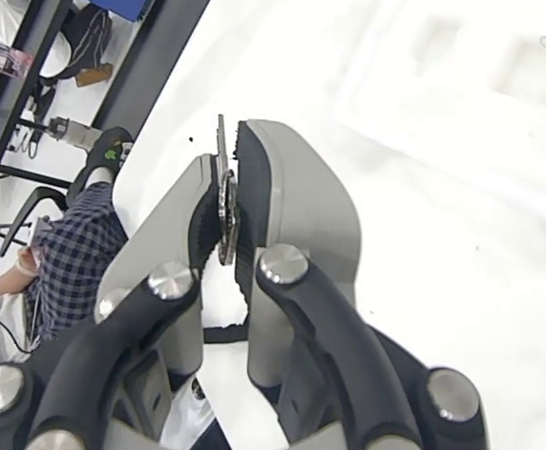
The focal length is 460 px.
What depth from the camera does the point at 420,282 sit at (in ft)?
1.366

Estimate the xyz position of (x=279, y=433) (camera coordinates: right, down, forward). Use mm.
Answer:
(4, 211, 497)

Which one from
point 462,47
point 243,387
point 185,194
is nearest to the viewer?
point 185,194

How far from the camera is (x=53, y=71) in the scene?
2.193 m

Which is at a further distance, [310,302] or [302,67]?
[302,67]

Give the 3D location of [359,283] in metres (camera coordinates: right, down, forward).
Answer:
(0.080, 0.056, 0.458)

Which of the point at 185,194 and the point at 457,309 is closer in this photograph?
the point at 185,194

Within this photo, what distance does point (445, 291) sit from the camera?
39.9cm

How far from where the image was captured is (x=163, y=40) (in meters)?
1.240

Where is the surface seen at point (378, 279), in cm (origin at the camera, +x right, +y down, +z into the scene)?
(9.6, 5.1, 44.5)

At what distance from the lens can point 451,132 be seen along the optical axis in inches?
14.95

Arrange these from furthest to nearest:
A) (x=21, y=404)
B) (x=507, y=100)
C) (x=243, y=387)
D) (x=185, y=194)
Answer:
(x=243, y=387), (x=507, y=100), (x=185, y=194), (x=21, y=404)

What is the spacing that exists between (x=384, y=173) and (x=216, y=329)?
26.8cm

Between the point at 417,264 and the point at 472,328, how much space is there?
0.068 m

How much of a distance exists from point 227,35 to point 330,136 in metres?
0.295

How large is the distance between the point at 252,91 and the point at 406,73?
0.257 meters

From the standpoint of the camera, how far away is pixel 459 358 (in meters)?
0.385

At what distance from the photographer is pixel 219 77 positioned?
68.0 cm

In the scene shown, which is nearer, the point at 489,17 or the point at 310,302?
the point at 310,302

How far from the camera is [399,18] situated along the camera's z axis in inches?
17.01

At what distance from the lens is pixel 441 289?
1.322 feet

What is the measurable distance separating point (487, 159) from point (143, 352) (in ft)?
1.119

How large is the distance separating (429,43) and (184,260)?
39.3 centimetres
